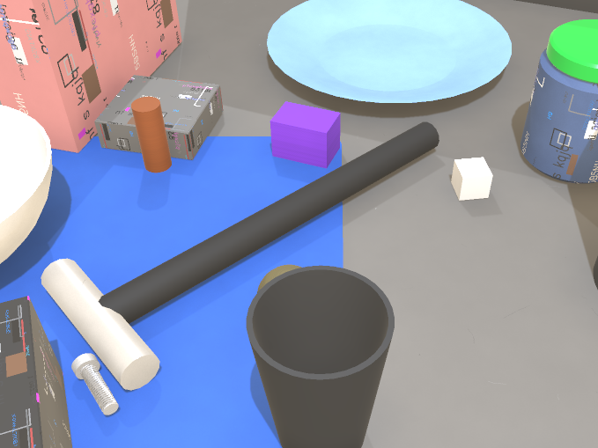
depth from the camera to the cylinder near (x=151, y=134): 22.1 inches.
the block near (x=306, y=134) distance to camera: 22.5 inches.
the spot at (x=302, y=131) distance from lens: 22.5 inches.
